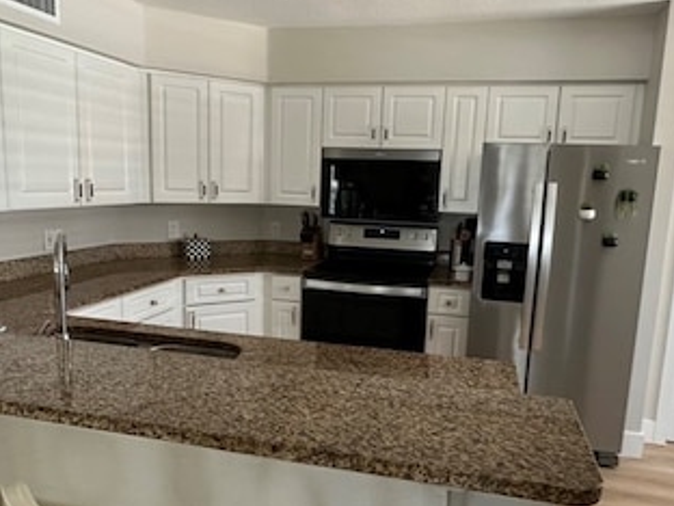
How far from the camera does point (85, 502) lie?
4.01 feet

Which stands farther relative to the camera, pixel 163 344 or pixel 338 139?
pixel 338 139

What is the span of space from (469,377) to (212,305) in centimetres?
232

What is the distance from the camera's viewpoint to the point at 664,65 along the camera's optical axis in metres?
3.05

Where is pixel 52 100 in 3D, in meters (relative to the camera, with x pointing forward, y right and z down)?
(2.82, -1.43, -0.76)

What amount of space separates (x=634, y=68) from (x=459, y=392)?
3038mm

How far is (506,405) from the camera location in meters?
1.04

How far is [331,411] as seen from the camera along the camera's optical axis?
98cm

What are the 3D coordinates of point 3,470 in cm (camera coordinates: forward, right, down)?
(128, -79, 52)

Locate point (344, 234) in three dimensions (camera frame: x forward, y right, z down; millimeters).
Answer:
(3757, 51, -113)

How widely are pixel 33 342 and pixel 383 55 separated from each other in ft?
9.95

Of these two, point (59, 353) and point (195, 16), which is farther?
point (195, 16)

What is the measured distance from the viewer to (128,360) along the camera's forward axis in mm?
1259

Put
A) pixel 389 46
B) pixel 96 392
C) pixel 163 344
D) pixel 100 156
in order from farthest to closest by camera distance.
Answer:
pixel 389 46, pixel 100 156, pixel 163 344, pixel 96 392

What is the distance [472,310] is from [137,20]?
2711mm

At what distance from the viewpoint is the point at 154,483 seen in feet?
3.83

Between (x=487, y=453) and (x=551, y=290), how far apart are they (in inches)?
98.3

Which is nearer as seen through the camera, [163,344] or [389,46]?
[163,344]

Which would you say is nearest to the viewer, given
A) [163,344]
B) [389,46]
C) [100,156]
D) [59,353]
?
[59,353]

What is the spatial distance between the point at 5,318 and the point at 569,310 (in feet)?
9.18

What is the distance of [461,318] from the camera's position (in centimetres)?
337

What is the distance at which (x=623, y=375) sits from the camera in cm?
308

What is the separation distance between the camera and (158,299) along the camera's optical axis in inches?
127
